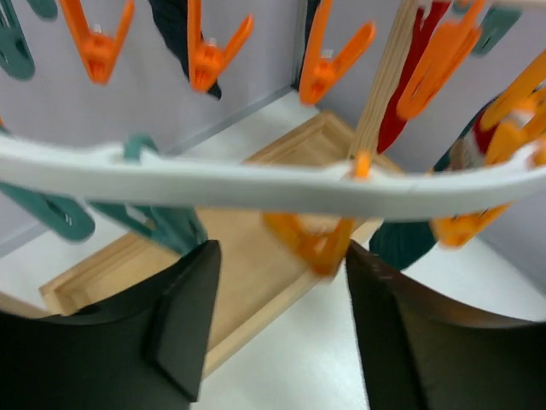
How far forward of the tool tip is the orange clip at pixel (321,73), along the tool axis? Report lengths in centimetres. Roughly 9 centimetres ahead of the tips.
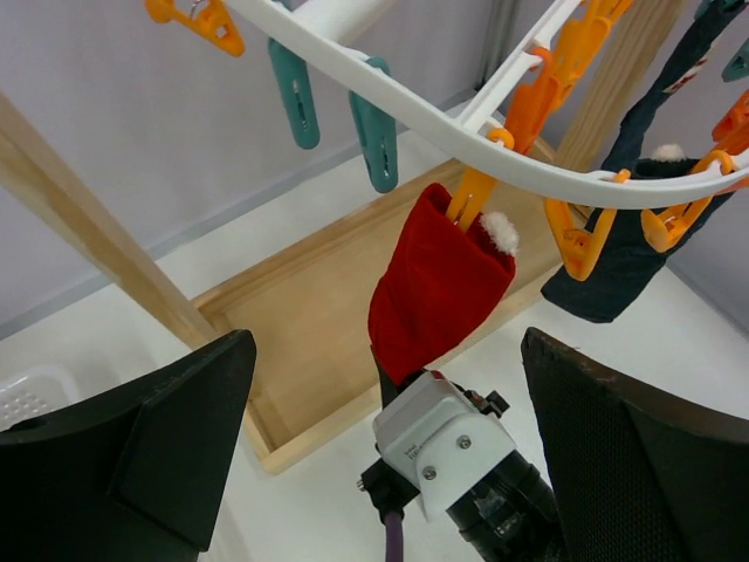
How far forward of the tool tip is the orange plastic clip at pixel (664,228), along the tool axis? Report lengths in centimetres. Roughly 9 centimetres ahead of the tips.
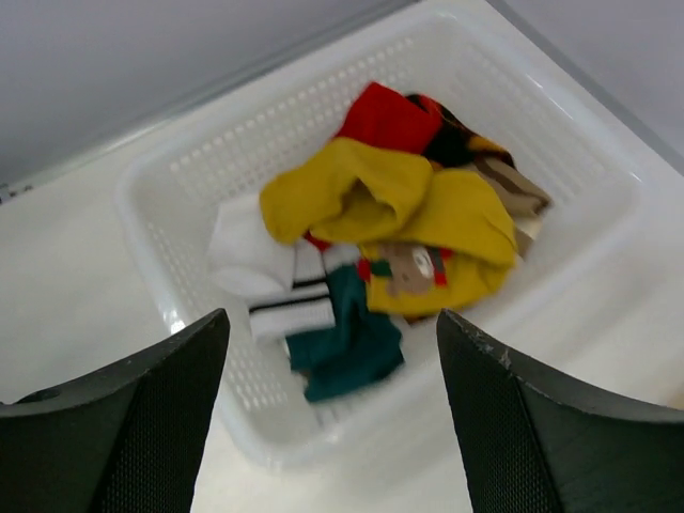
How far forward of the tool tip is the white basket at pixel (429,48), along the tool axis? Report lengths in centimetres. Roughly 32 centimetres ahead of the tips.
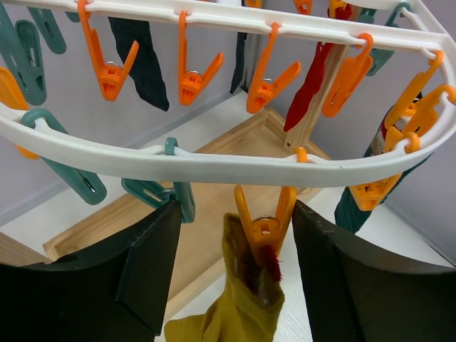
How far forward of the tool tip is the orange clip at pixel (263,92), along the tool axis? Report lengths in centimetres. Roughly 11 centimetres ahead of the tips.
